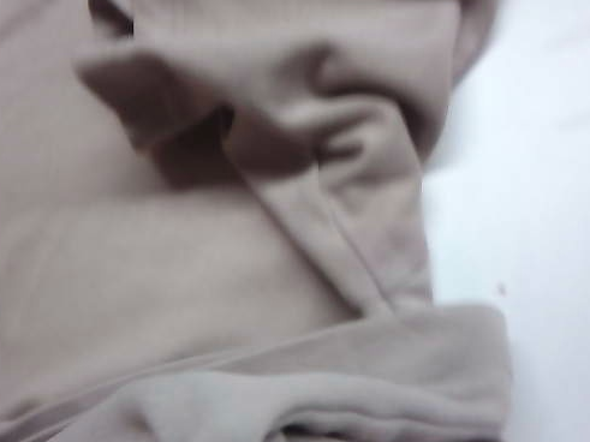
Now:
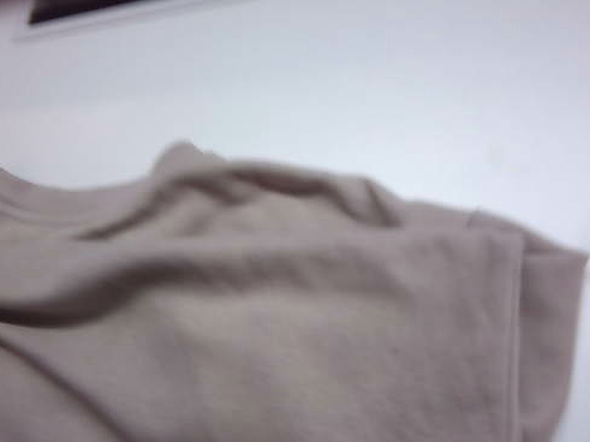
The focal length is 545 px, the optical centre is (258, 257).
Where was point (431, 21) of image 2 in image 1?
out of view
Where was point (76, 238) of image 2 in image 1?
out of view
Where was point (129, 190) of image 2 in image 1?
out of view
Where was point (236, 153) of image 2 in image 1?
out of view
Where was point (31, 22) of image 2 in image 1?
out of view
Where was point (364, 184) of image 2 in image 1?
out of view
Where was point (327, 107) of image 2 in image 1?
out of view
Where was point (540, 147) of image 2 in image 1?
out of view
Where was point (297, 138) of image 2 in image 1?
out of view
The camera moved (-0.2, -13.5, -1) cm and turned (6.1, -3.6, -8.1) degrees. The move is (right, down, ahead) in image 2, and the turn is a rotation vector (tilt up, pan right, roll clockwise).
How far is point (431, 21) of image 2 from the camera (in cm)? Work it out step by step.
Match in image 1: out of view, so can't triangulate
Depth ≈ 31.4 cm
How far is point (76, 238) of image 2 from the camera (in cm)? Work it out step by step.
Match in image 1: out of view, so can't triangulate
Depth ≈ 36.8 cm
